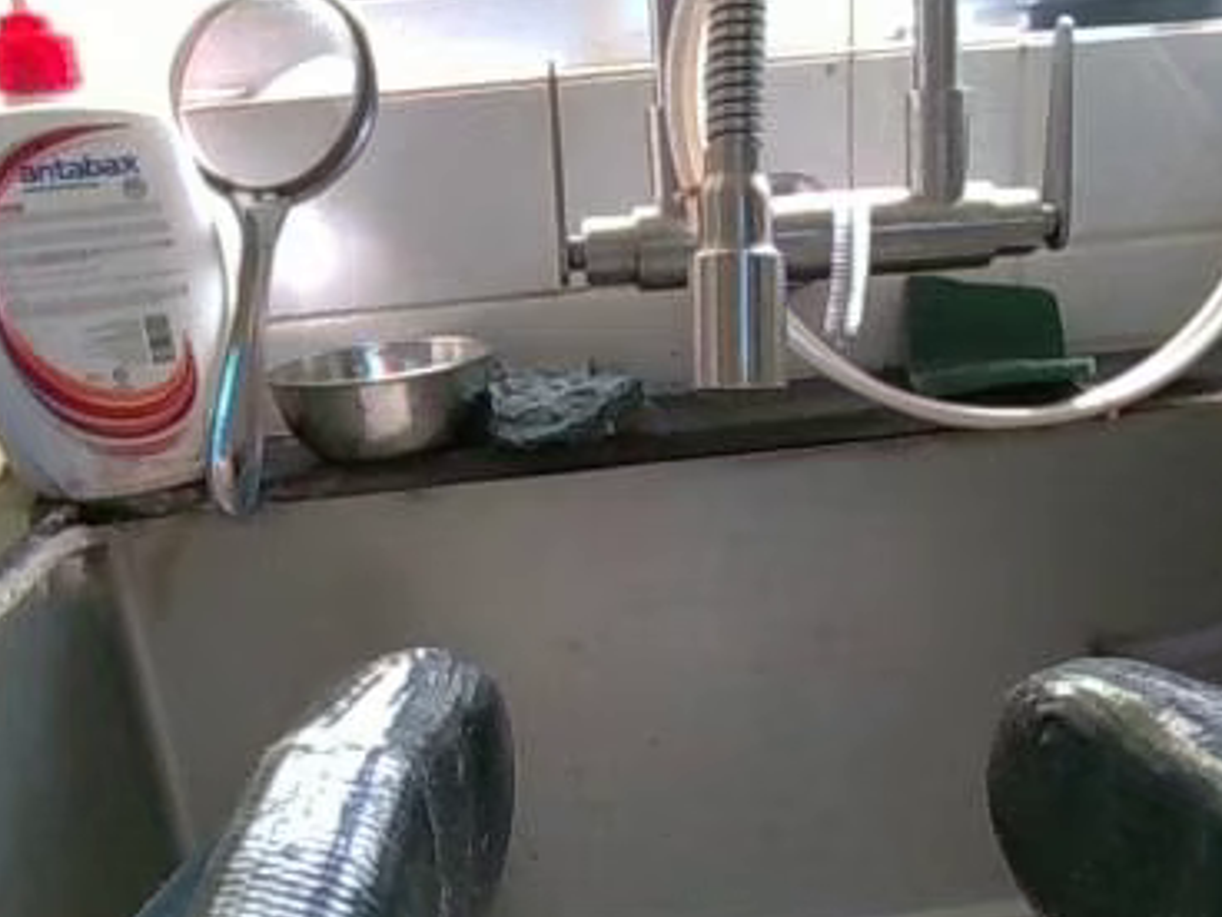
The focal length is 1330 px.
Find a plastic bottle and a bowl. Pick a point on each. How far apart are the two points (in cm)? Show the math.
Plastic bottle: at (84, 280), depth ≈ 45.1 cm
Bowl: at (386, 397), depth ≈ 47.6 cm
Difference across the image ≈ 10.5 cm
Depth difference = 47.6 - 45.1 = 2.5 cm
Distance = sqrt(difference across the image^2 + depth difference^2) = sqrt(10.5^2 + 2.5^2) = 10.8 cm
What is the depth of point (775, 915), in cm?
57.2
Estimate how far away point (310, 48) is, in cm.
48.1
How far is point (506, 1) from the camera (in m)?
0.563
